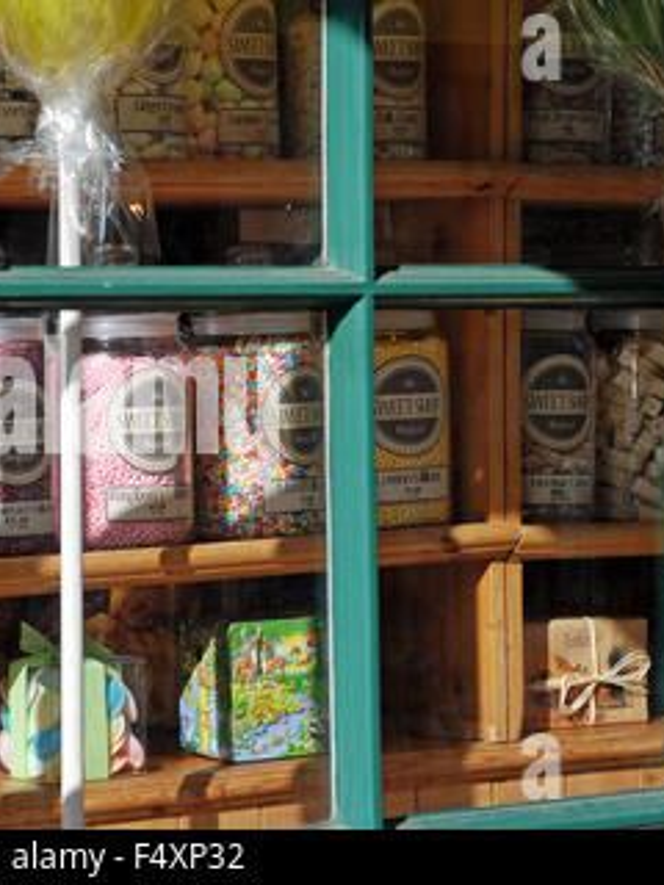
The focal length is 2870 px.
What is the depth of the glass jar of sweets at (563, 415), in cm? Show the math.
Opposite edges: (559, 309), (559, 522)
Physical size ≈ 24.6 cm
Apparent size = 522 − 309 = 213 px
Distance = focal length × physical size / apparent size = 2870 × 24.6 / 213 = 331.5 cm
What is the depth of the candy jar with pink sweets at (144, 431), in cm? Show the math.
Opposite edges: (136, 313), (139, 547)
Physical size ≈ 25.8 cm
Apparent size = √((139 − 136)² + (547 − 313)²) = 234 px
Distance = focal length × physical size / apparent size = 2870 × 25.8 / 234 = 316.4 cm
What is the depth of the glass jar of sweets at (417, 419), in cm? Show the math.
Opposite edges: (413, 310), (413, 526)
Physical size ≈ 24.1 cm
Apparent size = 526 − 310 = 216 px
Distance = focal length × physical size / apparent size = 2870 × 24.1 / 216 = 320.2 cm
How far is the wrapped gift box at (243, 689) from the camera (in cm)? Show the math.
Opposite edges: (178, 700), (325, 700)
Physical size ≈ 16.3 cm
Apparent size = 325 − 178 = 147 px
Distance = focal length × physical size / apparent size = 2870 × 16.3 / 147 = 318.2 cm
